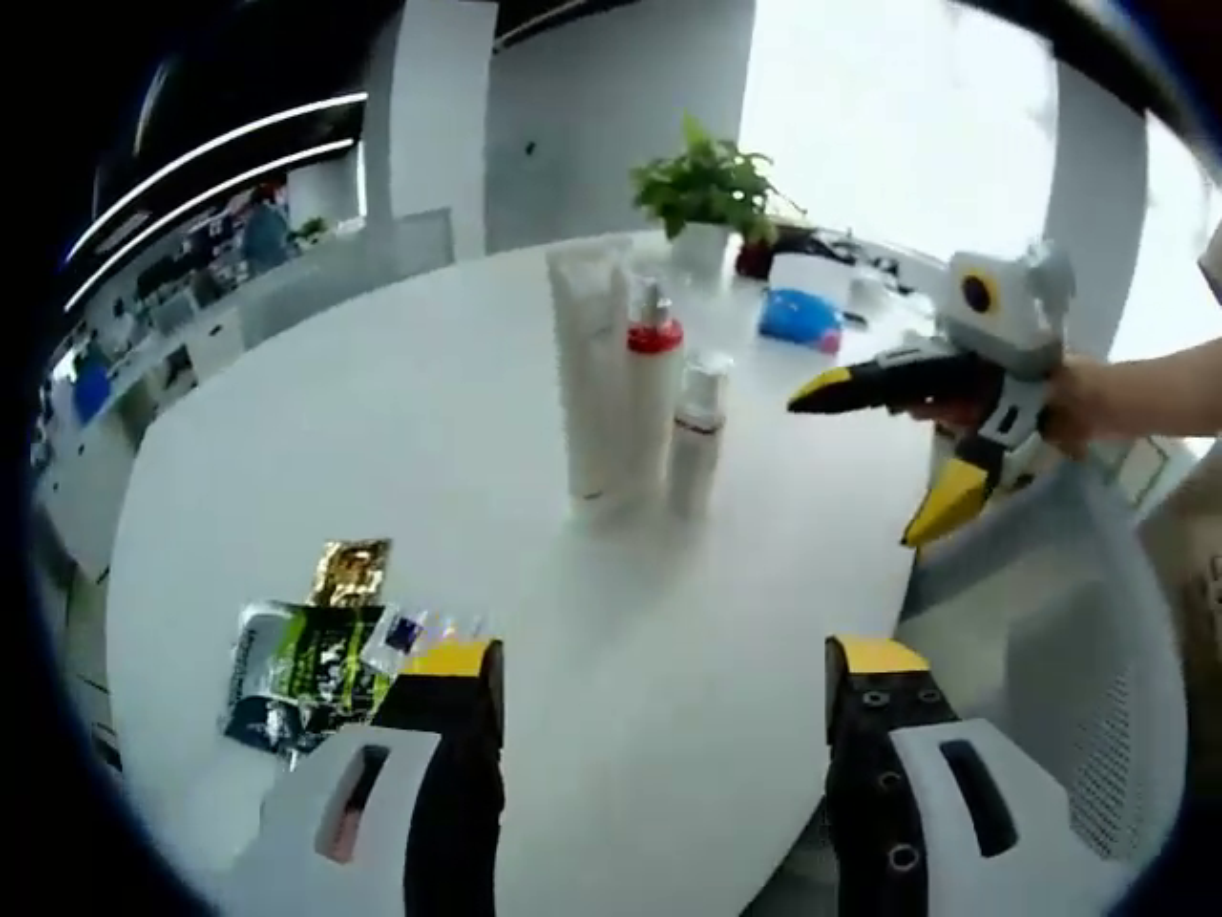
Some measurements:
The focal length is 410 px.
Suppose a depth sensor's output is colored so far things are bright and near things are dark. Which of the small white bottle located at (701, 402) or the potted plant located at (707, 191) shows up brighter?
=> The potted plant.
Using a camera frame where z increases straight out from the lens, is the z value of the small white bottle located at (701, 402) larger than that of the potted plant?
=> No.
